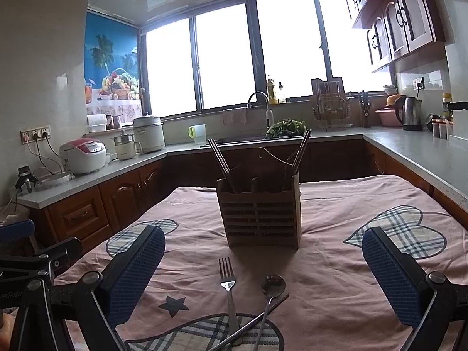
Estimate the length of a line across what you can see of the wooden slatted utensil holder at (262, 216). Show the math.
True size ≈ 14.9 cm
Edge pixels: (221, 216), (300, 210)
Size in the image = √((300 − 221)² + (216 − 210)²) = 79 px
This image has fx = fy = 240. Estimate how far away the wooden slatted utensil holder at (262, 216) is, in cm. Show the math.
Depth = focal length × true size / size in the image = 240 × 14.9 / 79 = 45.3 cm
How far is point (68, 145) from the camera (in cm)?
111.1
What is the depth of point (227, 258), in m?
0.41
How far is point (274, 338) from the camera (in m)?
0.22
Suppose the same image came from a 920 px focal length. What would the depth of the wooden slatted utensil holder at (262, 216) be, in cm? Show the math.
Depth = focal length × true size / size in the image = 920 × 14.9 / 79 = 173.5 cm
